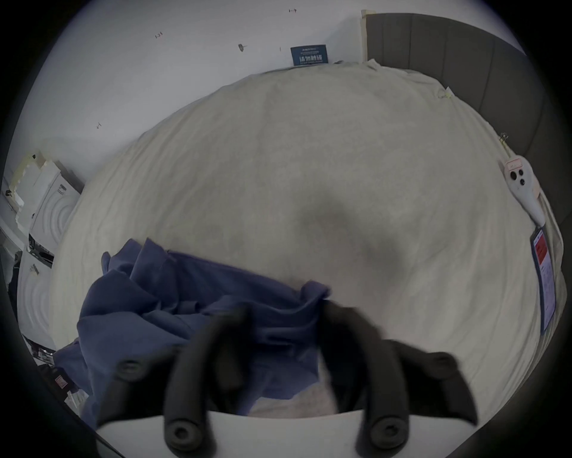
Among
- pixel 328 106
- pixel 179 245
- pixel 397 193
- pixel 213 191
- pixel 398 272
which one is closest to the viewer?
pixel 398 272

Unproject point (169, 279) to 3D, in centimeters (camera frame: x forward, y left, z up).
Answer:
(13.4, 11.3, -4.8)

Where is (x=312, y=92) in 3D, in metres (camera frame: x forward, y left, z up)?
(0.264, -0.052, 0.274)

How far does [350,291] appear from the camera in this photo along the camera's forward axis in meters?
0.105

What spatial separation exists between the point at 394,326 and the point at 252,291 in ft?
0.347

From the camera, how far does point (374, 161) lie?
0.490 ft

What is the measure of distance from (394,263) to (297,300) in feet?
0.247

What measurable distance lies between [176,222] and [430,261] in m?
0.246

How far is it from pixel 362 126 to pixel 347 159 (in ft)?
0.248

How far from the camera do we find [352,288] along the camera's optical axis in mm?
105

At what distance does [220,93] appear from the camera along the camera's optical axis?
459 mm

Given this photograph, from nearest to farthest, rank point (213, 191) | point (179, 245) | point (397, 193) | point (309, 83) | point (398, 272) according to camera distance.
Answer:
point (398, 272) < point (397, 193) < point (179, 245) < point (213, 191) < point (309, 83)

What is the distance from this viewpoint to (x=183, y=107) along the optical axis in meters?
0.622

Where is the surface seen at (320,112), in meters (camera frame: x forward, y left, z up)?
(0.212, -0.050, 0.174)

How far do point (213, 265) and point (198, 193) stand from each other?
3.73 inches

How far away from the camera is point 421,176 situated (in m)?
0.131

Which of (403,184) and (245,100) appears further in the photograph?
(245,100)

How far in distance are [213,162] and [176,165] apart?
8.9cm

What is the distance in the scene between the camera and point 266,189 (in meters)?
0.159

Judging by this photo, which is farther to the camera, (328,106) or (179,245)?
(328,106)

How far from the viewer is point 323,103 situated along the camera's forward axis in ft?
0.745

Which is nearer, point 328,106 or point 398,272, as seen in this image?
point 398,272

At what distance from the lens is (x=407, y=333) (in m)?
0.082
